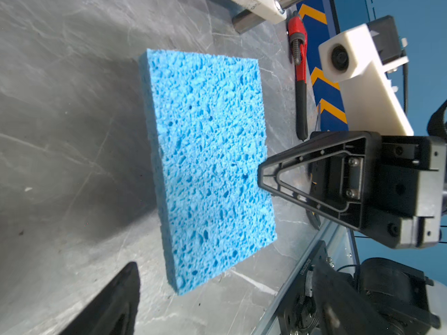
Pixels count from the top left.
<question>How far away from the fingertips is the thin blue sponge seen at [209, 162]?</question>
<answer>The gap is 6.2 cm.</answer>
